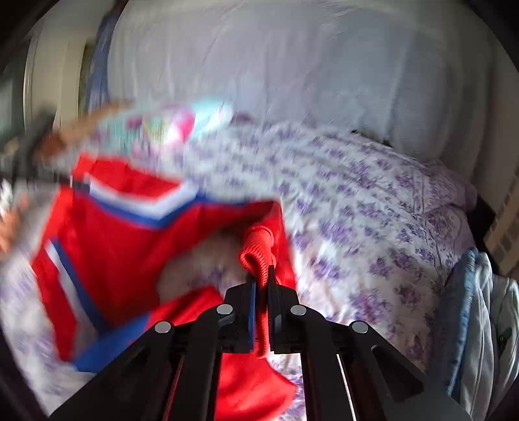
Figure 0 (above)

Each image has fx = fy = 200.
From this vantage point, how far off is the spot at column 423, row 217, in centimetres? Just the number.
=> 46.2
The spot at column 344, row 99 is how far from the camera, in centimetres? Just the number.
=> 54.0
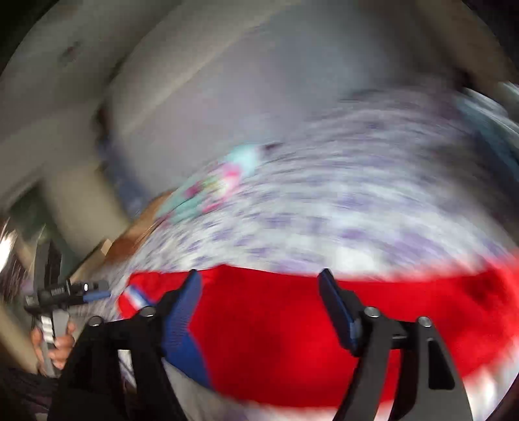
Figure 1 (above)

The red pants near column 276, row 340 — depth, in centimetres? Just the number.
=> 18.1
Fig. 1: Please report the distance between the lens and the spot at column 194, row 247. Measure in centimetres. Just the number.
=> 49.7
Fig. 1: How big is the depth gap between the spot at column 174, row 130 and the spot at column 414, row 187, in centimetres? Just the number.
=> 73.8
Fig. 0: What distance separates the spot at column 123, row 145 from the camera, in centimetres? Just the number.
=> 50.5
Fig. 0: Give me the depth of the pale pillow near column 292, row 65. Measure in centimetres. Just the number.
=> 55.9
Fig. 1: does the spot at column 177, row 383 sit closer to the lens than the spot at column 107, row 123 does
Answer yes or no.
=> yes
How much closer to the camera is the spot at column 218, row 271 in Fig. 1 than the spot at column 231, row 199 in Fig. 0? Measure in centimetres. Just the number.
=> 6.7
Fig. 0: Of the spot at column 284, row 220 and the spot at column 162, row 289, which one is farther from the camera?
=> spot at column 284, row 220
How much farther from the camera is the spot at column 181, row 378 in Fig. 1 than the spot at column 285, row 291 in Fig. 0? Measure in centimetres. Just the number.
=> 8.5
